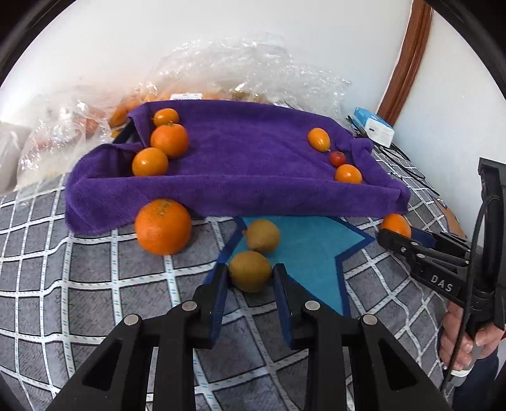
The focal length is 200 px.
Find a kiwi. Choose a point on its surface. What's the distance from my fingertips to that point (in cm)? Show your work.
Where the fingertips would meet: at (249, 270), depth ≈ 13.1 cm
Kiwi: at (262, 234), depth ≈ 13.4 cm
Forward = object depth − fingertip depth = 13.4 − 13.1 = 0.3 cm
Right of the fingertips ≈ 0.9 cm
Down from the fingertips ≈ -2.4 cm
Total distance = √(forward² + right² + down²) = √(0.3² + 0.9² + (-2.4)²) = 2.6 cm
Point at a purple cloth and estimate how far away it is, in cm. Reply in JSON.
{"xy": [250, 160], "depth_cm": 21.5}
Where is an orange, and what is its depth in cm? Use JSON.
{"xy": [162, 223], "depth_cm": 11.5}
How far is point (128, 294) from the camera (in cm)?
10.5
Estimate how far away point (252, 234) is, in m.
0.136
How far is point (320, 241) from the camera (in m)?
0.163
